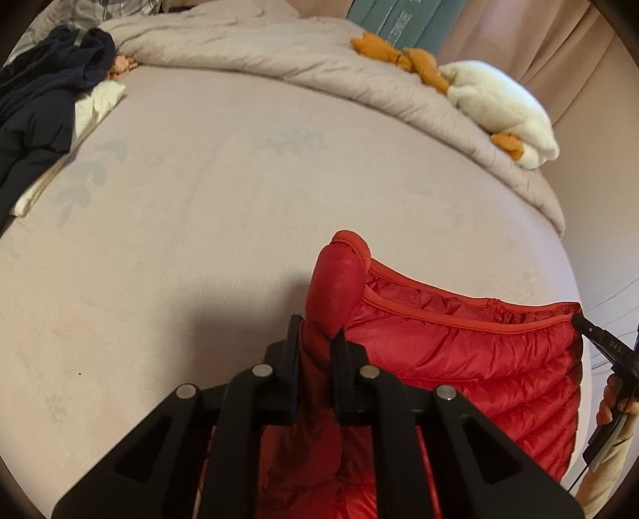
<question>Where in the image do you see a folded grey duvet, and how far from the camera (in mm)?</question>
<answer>(x=278, y=56), 374 mm</answer>
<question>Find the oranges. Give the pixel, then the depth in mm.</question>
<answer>No oranges in this image</answer>
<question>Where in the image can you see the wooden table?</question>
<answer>Not in the image</answer>
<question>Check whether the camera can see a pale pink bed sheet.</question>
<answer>Yes</answer>
